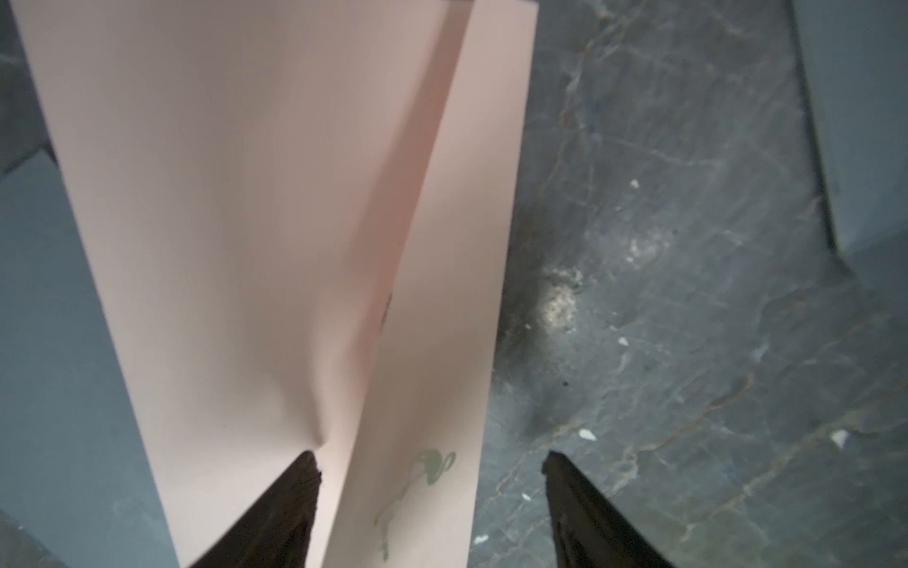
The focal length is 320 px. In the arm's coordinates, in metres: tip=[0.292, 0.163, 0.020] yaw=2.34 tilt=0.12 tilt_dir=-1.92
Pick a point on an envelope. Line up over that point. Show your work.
Envelope: at (288, 146)
Where the gripper would land: (441, 438)
Error right in the image ~ -0.037 m
Error up in the image ~ 0.083 m
Image right, in the arm's axes = (cos(yaw), sin(yaw)) = (cos(2.34), sin(2.34)) = (-0.696, 0.718)
Image up, in the arm's axes = (-sin(yaw), cos(yaw)) = (-0.718, -0.696)
Move = error right * image right + error up * image up = -0.037 * (-0.696, 0.718) + 0.083 * (-0.718, -0.696) = (-0.034, -0.084) m
Goal = tip + move = (0.292, 0.163) + (-0.034, -0.084) = (0.258, 0.079) m
Length of the move = sqrt((-0.034)**2 + (-0.084)**2) = 0.091 m
Already lined up (within 0.02 m)? 0.091 >= 0.02, so no
